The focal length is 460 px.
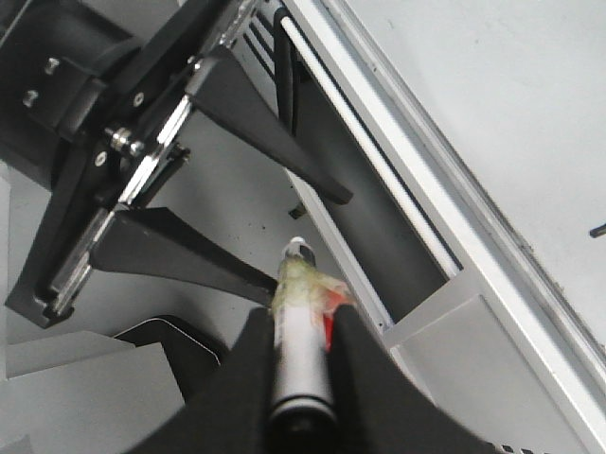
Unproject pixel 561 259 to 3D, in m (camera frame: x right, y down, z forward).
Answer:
(0.125, 0.021, 0.229)

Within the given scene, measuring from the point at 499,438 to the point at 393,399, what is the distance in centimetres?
43.3

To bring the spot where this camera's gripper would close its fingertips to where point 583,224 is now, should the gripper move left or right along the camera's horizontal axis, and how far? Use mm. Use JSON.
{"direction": "right", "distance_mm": 121}

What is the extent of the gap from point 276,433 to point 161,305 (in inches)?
42.18

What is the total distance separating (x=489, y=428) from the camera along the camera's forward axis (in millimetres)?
448

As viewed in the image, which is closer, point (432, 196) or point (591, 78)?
point (591, 78)

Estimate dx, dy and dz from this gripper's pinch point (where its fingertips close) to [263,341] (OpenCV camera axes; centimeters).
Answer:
(-0.9, -0.7, -2.5)

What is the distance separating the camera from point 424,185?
0.323 meters

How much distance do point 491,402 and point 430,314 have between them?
0.090 m

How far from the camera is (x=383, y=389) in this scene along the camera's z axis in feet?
0.251

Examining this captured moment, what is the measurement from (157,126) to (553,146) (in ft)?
0.539

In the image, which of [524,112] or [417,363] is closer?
[524,112]

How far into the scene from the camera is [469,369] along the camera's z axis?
0.427m

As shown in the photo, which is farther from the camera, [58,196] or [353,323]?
[58,196]

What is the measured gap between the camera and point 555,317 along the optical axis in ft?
0.818

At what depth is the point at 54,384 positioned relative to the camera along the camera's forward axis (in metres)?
0.565

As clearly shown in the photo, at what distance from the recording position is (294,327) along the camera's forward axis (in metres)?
0.112

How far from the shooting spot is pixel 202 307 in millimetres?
1089

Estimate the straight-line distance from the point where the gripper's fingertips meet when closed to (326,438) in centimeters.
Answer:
3.7

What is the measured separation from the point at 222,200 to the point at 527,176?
3.416ft

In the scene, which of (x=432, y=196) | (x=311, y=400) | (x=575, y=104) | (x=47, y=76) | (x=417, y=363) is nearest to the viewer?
(x=311, y=400)

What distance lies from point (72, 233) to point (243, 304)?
3.133 ft

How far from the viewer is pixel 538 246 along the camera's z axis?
24.1 centimetres

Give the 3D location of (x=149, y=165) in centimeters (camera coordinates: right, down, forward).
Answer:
(-5.9, -1.9, 17.3)

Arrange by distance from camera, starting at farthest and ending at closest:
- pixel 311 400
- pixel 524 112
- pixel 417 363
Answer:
pixel 417 363 → pixel 524 112 → pixel 311 400

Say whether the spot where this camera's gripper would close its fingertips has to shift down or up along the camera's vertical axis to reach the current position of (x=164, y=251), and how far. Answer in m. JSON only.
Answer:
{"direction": "up", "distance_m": 0.020}

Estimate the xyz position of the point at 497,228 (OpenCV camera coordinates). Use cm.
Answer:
(10.8, 0.6, 26.3)
